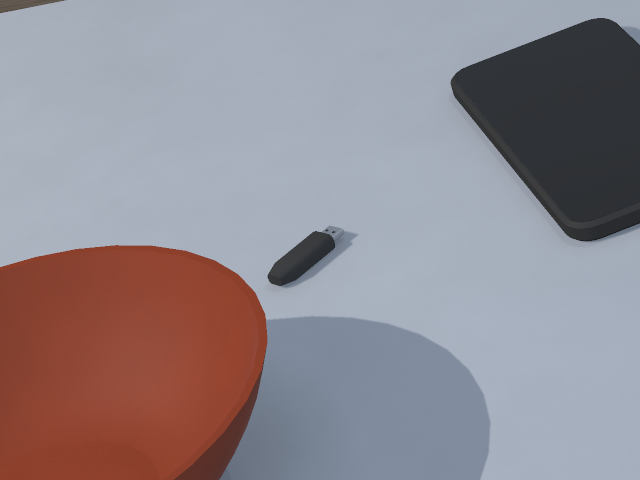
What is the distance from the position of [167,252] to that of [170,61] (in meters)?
0.271

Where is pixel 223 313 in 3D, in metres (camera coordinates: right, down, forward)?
(-0.032, 0.024, 0.735)

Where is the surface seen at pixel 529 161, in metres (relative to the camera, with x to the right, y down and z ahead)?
(0.078, -0.029, 0.825)

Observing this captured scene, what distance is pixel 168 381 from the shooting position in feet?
2.470

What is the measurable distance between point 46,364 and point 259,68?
24.6 cm

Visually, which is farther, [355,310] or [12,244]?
[12,244]

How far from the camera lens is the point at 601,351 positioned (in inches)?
28.49

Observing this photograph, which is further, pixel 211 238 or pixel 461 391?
pixel 211 238

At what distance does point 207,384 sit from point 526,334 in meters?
0.108

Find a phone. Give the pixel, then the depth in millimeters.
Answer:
(566, 122), 843 millimeters

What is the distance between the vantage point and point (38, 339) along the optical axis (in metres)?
0.777

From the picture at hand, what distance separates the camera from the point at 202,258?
0.745 metres

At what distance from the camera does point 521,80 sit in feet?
2.893

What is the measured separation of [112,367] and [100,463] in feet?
0.130

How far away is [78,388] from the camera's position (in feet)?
2.528

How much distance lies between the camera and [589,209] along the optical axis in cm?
78.5

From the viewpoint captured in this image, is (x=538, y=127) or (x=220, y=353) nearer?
(x=220, y=353)

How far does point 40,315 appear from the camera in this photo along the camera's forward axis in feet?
2.553
